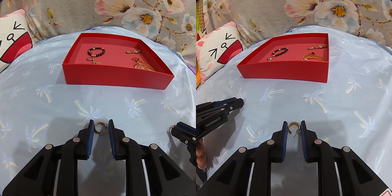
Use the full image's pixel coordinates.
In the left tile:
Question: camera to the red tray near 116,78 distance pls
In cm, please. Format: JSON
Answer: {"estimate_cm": 17.0}

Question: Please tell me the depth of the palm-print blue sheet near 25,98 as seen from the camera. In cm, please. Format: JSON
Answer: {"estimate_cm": 14.9}

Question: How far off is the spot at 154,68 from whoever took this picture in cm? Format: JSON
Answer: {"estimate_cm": 23.6}

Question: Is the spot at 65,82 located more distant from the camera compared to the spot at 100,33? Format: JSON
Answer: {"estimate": false}

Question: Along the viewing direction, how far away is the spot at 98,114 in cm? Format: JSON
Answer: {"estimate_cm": 14.2}

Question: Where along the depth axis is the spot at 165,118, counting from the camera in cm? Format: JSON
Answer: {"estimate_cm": 13.9}

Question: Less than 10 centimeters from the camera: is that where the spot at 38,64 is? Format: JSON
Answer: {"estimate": false}

